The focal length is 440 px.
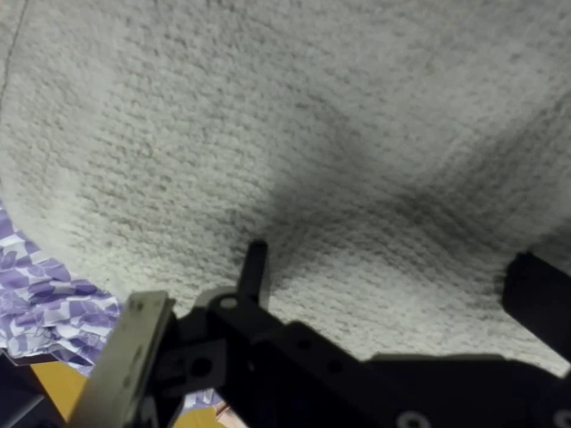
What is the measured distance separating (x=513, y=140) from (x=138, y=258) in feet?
0.43

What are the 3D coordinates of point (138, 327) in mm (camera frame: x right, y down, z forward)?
(-34, 27, 104)

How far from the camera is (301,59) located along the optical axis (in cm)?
13.2

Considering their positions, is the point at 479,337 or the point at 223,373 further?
the point at 479,337

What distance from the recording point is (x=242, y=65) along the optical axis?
0.14 meters

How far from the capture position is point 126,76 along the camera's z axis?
14.0 cm

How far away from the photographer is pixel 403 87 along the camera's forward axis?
12.8 centimetres

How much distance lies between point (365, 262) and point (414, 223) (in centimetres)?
2.1

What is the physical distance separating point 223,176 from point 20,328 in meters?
0.20

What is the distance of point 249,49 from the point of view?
133 mm

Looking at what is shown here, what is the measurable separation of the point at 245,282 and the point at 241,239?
0.03 m

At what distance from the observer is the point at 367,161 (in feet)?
0.45

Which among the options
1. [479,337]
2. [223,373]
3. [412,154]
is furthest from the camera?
[479,337]

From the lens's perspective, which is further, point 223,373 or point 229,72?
point 229,72

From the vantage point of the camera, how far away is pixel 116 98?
5.62 inches

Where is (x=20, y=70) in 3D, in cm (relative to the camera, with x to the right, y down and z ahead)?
(-8.9, -4.8, 15.3)

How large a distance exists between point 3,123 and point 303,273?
117 mm

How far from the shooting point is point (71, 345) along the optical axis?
0.28 meters

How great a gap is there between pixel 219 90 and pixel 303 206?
1.79 inches

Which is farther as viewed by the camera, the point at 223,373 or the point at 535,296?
the point at 535,296

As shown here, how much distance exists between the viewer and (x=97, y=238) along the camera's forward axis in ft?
0.53

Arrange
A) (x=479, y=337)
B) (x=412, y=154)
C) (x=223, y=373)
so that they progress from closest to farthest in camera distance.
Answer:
1. (x=223, y=373)
2. (x=412, y=154)
3. (x=479, y=337)

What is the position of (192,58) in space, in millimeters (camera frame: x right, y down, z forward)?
(-28, -48, 136)
